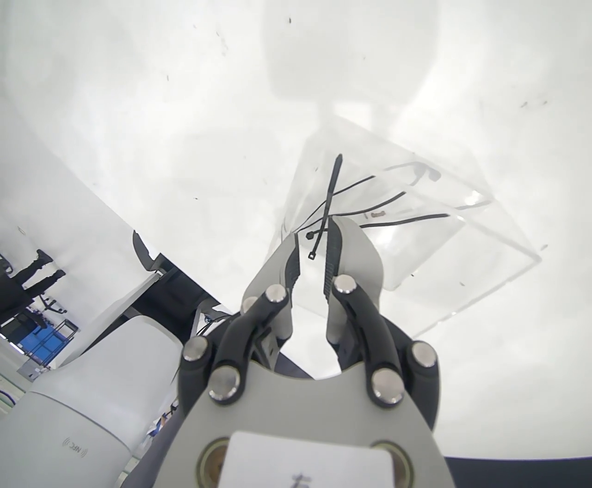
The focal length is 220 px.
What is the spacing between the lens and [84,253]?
193.4cm

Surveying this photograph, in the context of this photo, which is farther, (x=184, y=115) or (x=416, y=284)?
(x=416, y=284)

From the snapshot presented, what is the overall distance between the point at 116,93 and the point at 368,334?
0.638 feet

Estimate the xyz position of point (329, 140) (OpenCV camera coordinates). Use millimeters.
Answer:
(11, -48, 110)

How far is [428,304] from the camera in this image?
0.518 ft

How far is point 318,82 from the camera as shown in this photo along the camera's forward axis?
96 mm

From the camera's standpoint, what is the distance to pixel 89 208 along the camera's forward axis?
1474 mm

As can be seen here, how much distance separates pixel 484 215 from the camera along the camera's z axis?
0.362 ft

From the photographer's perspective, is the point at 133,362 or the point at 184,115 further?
the point at 133,362

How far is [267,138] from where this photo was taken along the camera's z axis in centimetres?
11.8

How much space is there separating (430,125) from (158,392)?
1.926 ft

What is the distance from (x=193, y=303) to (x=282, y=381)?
34.62 inches

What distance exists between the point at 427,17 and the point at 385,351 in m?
0.115

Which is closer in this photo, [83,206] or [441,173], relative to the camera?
[441,173]

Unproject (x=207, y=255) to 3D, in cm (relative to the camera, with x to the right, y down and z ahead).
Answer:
(-9.2, 1.7, 19.9)

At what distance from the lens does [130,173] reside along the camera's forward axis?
0.537ft

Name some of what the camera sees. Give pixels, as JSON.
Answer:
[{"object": "clear box", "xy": [463, 258]}]

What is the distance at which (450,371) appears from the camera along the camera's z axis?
20.3 cm
